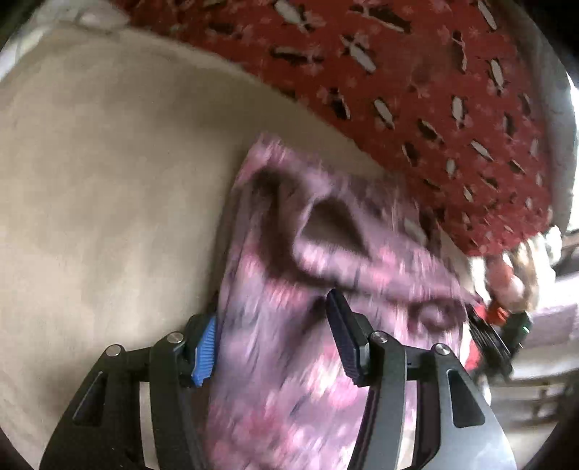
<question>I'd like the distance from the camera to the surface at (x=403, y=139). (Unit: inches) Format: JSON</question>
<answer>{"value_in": 8.4}</answer>
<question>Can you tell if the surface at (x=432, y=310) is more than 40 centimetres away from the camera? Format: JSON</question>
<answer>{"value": false}</answer>
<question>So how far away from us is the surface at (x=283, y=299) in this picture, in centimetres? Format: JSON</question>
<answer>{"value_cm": 11.8}</answer>
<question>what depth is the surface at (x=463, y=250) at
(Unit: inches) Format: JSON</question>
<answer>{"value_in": 16.6}</answer>
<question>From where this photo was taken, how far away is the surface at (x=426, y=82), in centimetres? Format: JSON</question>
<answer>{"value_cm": 13.7}</answer>
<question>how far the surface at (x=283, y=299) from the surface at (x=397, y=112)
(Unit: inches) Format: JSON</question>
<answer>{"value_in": 8.5}</answer>
